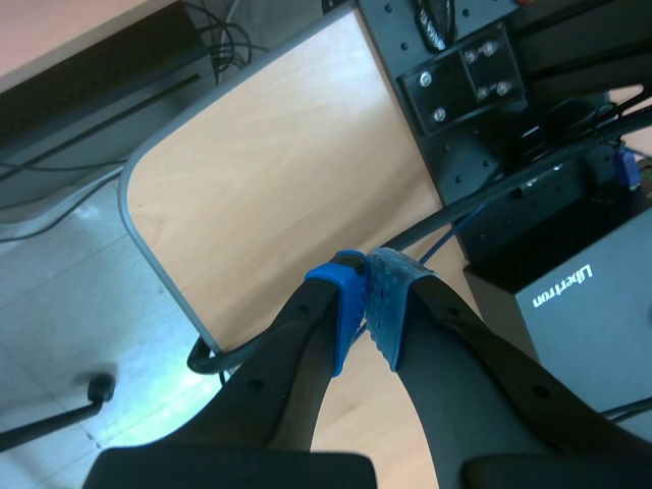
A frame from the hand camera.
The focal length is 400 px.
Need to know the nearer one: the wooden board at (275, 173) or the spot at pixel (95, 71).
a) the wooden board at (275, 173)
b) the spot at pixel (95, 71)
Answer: a) the wooden board at (275, 173)
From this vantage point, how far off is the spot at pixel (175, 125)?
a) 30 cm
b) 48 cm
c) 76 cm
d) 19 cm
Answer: a) 30 cm
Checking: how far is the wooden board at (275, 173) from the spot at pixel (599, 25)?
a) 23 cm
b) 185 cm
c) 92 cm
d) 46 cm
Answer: a) 23 cm
